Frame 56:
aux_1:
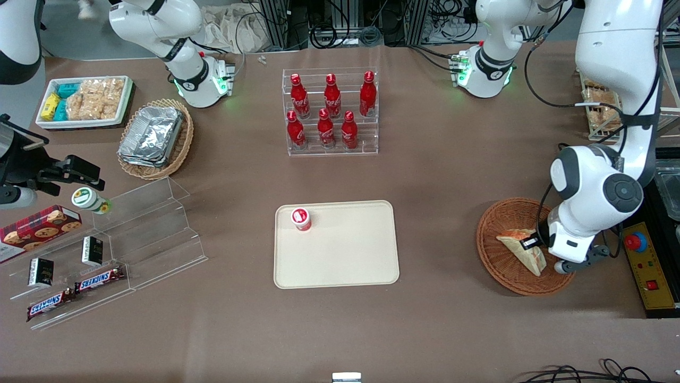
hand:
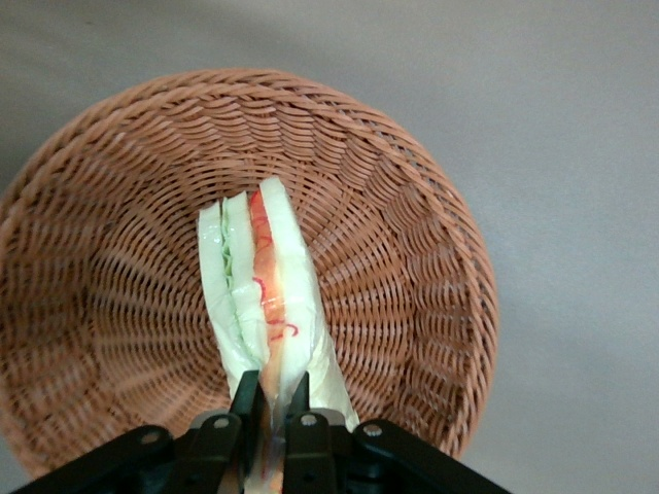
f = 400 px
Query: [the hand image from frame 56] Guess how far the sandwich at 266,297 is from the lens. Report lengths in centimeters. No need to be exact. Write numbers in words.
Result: sixteen centimetres
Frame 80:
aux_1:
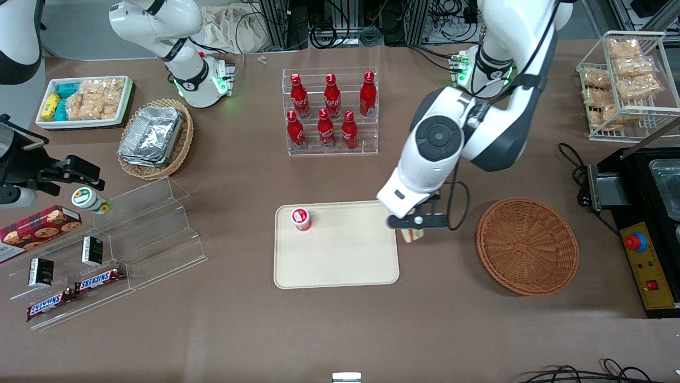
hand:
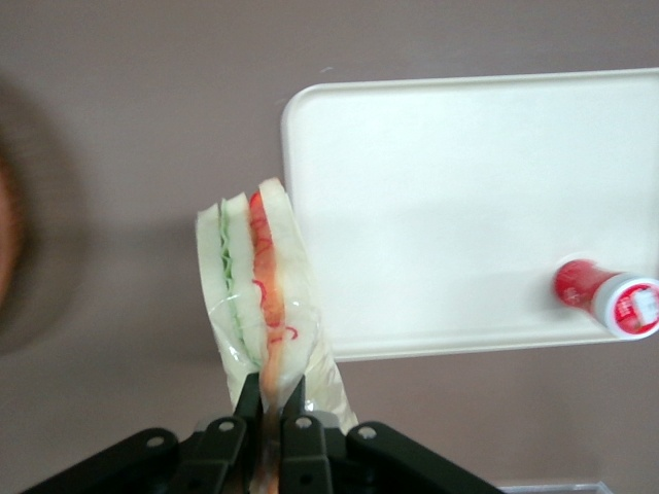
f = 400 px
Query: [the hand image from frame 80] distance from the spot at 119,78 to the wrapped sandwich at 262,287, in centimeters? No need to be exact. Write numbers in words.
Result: thirty-one centimetres
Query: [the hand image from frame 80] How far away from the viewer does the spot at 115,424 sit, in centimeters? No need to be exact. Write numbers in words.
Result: forty-two centimetres
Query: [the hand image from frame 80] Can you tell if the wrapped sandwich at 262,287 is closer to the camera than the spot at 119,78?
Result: yes
